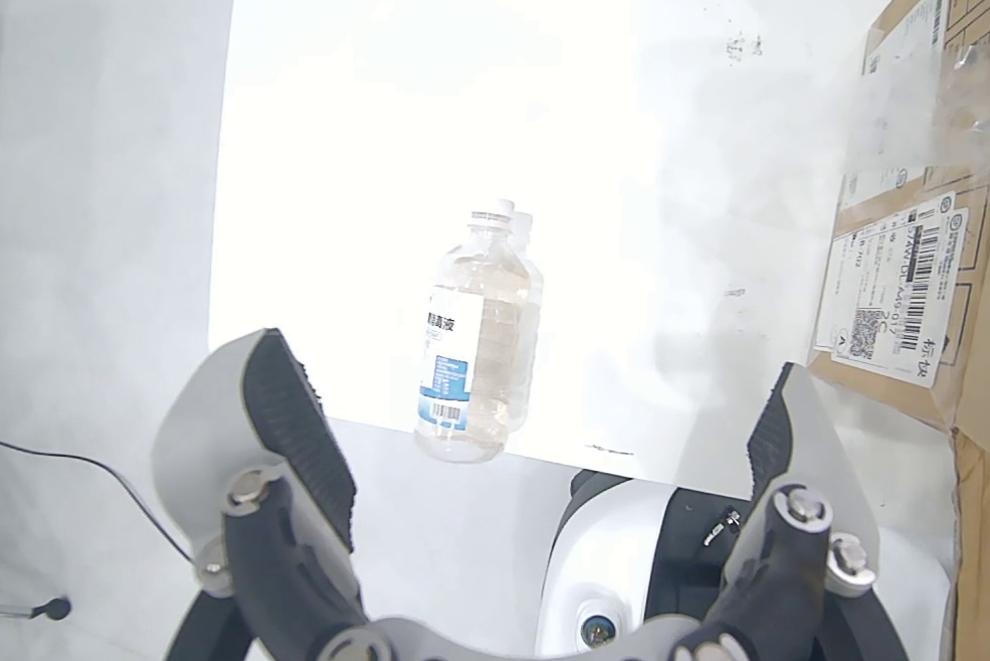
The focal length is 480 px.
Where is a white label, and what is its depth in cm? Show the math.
Position in the image: (451, 312)
Edges: (439, 425), (458, 292)
Size in the image = sqrt((458 - 439)^2 + (425 - 292)^2) = 134 px
True size: about 8.9 cm
Distance from the camera = focal length * true size / size in the image = 480 * 8.9 / 134 = 31.9 cm
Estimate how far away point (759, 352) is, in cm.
34.1
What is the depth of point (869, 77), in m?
0.30
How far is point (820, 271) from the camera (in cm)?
32.8
